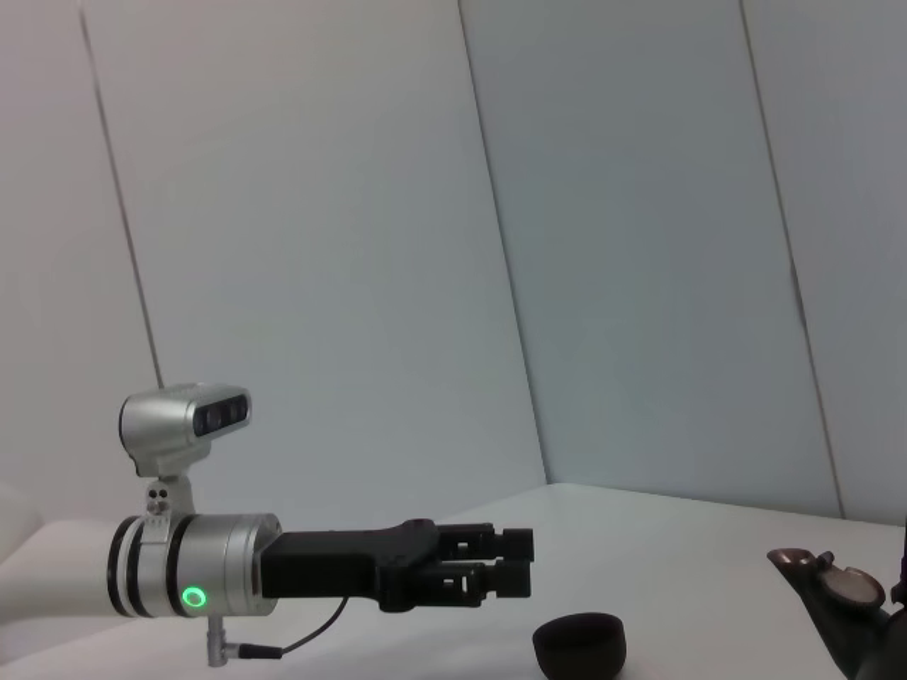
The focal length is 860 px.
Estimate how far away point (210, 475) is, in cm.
81.0
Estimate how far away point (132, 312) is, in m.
0.78
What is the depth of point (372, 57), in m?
0.92
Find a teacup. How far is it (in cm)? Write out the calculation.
Pixel: (580, 645)
Opposite edges: (534, 646), (627, 646)
Apparent size = 627 − 534 = 93 px
Real size ≈ 5.0 cm
Distance = focal length × real size ÷ apparent size = 860 × 5.0 ÷ 93 = 46.2 cm
